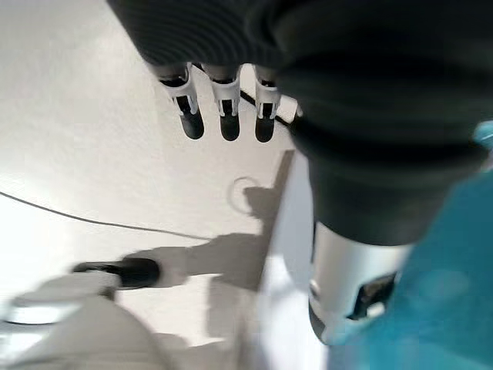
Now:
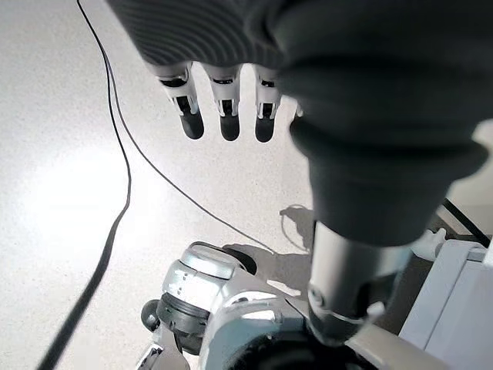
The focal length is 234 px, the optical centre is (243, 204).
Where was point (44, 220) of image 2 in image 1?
out of view
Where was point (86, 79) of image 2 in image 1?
out of view
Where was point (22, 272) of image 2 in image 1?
out of view
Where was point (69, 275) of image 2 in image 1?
out of view
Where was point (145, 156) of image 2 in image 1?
out of view
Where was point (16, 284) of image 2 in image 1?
out of view
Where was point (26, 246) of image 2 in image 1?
out of view
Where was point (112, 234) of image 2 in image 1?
out of view
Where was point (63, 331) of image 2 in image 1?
out of view
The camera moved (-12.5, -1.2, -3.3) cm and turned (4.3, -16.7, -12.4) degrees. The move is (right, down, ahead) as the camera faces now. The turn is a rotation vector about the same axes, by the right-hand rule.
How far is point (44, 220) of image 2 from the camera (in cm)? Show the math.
Match in image 1: out of view, so can't triangulate
Depth by eye ~ 56.4 cm
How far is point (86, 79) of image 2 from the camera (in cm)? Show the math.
Match in image 1: out of view, so can't triangulate
Depth by eye ~ 61.5 cm
